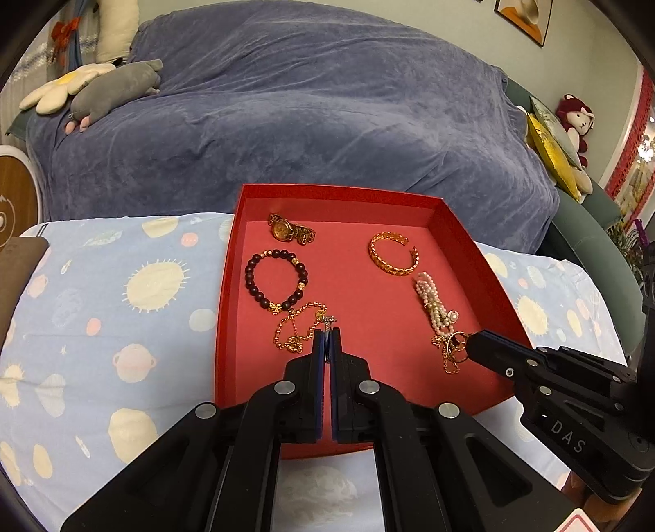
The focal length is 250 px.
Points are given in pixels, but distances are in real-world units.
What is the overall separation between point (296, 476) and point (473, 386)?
0.163 m

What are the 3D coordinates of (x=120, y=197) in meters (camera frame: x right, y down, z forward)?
(-0.655, -0.245, 0.568)

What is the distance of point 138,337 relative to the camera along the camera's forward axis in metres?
0.160

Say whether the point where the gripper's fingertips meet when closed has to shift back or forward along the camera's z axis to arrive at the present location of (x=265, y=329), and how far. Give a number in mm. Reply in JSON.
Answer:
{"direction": "forward", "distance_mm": 63}

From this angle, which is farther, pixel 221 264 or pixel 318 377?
pixel 221 264

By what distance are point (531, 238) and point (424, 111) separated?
0.685 metres

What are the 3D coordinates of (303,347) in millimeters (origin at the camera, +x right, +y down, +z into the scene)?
(-20, 56, 190)

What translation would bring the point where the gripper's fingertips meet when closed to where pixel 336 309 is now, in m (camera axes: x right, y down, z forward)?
(0.007, -0.005, 0.087)

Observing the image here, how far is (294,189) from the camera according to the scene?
0.831 feet

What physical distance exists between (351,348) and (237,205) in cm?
15.8

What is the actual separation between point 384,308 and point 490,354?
0.116 meters

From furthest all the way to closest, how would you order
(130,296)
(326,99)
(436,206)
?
(326,99), (436,206), (130,296)

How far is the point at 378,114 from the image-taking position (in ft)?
2.211

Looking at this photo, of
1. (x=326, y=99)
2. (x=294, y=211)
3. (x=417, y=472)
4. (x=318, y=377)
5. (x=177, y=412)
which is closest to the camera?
(x=417, y=472)

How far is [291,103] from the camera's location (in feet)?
2.018

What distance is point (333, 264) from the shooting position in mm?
250

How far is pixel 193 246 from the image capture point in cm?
23.5

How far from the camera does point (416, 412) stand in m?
0.071

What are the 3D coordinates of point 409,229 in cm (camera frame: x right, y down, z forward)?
(10.2, -5.8, 30.9)

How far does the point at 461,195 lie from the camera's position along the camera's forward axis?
704mm

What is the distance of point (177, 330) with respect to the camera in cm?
17.4

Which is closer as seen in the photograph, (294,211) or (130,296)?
(130,296)

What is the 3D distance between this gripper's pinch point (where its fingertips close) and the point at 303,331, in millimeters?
72

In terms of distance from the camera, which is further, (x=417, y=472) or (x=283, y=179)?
(x=283, y=179)

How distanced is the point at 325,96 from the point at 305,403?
0.917m

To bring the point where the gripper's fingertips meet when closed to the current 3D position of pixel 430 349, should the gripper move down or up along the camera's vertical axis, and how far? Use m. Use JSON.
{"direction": "down", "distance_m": 0.031}

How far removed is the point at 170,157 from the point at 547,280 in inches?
35.74
